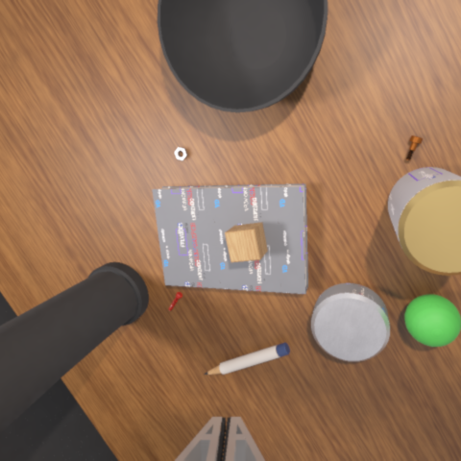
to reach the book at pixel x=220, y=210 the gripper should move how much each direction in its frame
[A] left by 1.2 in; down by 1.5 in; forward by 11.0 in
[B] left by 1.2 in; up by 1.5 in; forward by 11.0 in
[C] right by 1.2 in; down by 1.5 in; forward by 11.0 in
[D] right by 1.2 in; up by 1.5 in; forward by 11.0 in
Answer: B
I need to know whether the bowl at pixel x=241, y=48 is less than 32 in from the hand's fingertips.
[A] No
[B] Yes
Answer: B
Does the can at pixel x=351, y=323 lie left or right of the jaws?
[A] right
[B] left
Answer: A
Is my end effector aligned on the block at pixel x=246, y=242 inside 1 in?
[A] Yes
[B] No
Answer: A
